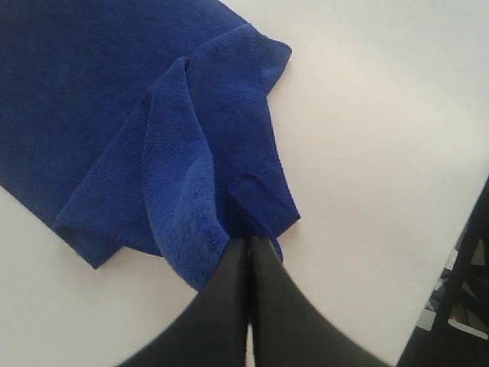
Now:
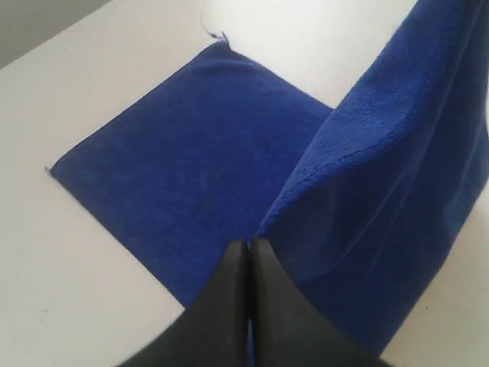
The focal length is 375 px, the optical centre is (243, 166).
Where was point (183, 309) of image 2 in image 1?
[35, 218]
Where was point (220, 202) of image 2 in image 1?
[84, 100]
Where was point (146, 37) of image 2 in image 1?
out of view
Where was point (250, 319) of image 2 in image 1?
on the gripper
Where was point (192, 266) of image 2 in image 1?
[47, 171]
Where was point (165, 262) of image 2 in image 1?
[11, 166]
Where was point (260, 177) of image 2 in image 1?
[135, 74]
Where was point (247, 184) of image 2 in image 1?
[119, 81]
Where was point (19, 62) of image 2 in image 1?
out of view
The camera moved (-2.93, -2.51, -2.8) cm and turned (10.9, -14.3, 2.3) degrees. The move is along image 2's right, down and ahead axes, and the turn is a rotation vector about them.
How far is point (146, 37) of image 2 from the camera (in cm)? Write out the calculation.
Match in image 1: out of view, so can't triangulate
Estimated depth ≈ 56.6 cm
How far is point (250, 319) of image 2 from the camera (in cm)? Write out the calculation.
Match in image 1: it moves with the camera, so can't triangulate
Estimated depth ≈ 9.8 cm
